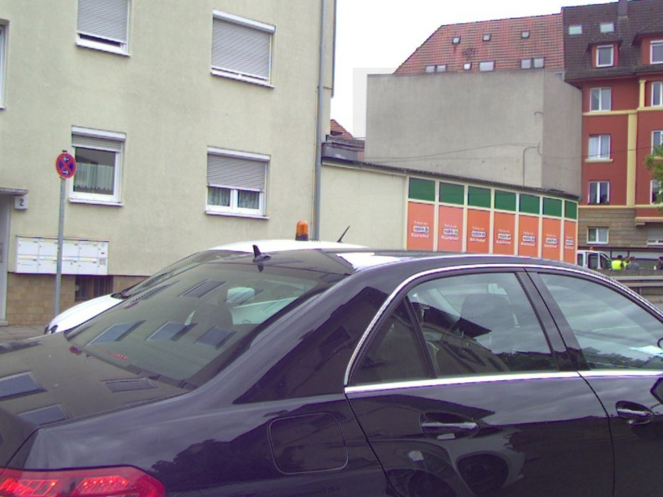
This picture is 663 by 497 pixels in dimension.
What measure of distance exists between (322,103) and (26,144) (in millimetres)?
7111

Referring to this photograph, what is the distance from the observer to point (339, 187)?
53.6 ft

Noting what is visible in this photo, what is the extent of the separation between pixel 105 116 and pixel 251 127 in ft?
11.2

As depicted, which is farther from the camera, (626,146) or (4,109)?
(626,146)

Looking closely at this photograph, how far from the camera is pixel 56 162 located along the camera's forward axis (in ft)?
33.6

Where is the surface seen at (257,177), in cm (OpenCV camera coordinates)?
(-171, -157, 1487)

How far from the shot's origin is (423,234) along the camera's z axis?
18.2 metres

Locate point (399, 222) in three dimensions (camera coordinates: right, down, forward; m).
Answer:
(1.76, -0.65, 17.60)

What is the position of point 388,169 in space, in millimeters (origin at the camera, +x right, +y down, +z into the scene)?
(1452, -1972, 17336)

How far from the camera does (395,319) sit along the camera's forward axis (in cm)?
356

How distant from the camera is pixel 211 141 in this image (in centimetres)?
1394

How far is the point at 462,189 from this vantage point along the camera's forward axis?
751 inches

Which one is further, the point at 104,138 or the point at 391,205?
the point at 391,205

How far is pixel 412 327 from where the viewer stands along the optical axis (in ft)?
11.6

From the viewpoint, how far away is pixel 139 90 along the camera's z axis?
42.4 feet

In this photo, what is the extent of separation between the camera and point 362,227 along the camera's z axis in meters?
16.8

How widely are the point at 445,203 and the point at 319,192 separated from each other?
4.42m

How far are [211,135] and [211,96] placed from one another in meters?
0.83

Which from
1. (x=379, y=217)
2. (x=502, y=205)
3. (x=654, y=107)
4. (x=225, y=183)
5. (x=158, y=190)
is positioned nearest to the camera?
(x=158, y=190)

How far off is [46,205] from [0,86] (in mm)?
2235

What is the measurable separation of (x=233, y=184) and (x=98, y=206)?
3231 mm

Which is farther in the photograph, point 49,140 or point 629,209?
point 629,209

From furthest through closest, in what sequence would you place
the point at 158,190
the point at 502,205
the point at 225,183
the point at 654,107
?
the point at 654,107, the point at 502,205, the point at 225,183, the point at 158,190
